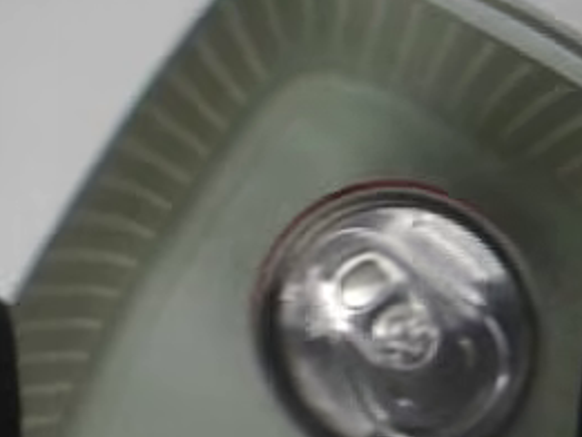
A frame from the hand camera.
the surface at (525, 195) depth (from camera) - 35.0 cm
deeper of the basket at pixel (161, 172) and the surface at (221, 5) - the basket at pixel (161, 172)
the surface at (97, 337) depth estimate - 34.5 cm
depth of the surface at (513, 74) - 29.4 cm
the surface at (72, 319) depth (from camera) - 31.1 cm
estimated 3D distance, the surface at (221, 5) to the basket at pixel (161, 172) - 6.4 cm
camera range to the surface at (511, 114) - 32.2 cm
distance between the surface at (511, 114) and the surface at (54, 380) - 15.3 cm
